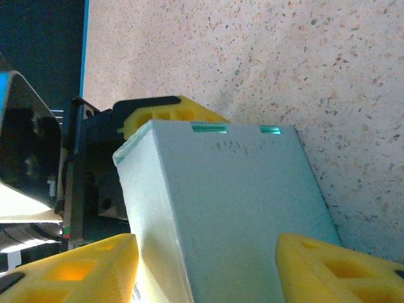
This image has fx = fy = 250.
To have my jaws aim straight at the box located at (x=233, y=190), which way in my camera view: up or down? Up.
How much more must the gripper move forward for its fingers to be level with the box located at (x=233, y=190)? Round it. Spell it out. Two centimetres.
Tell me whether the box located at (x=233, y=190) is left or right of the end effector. Right.
